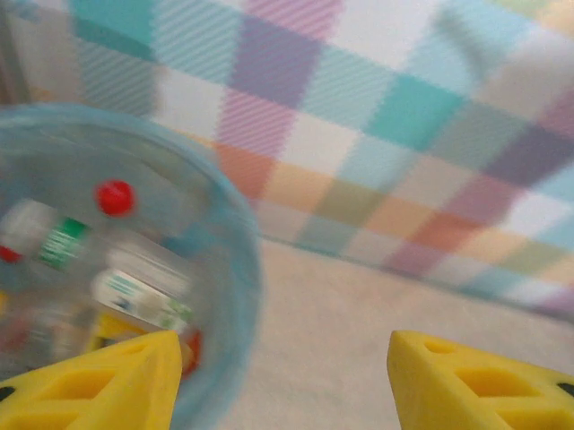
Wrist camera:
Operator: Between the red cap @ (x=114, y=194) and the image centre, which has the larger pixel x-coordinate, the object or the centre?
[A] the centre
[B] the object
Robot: A
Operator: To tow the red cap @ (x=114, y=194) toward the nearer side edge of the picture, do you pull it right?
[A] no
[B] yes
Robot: A
